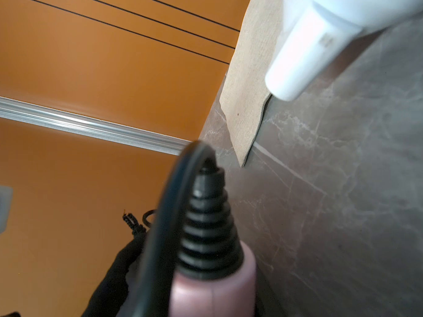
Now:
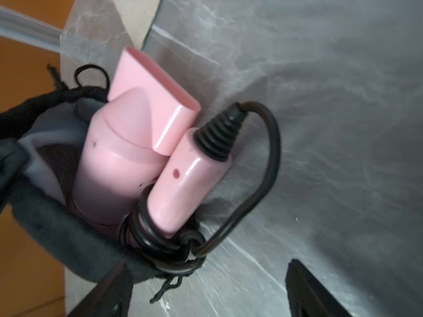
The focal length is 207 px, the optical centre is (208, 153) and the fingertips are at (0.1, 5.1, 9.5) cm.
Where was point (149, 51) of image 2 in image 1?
[250, 167]
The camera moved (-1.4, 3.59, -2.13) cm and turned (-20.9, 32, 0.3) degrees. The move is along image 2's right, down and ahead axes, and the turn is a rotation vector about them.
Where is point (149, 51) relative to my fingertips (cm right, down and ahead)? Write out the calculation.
In image 1: (250, 167)
Lens distortion: small, but non-square pixels can throw off triangulation
Depth ≈ 22.3 cm
Right of the camera ≈ -6.3 cm
Down from the camera ≈ -10.2 cm
From the fingertips = (right, down, depth) - fingertips = (-6.3, -10.2, 22.3) - (0.1, 5.1, 9.5) = (-6.4, -15.3, 12.8) cm
Is that point where the fingertips would close? no
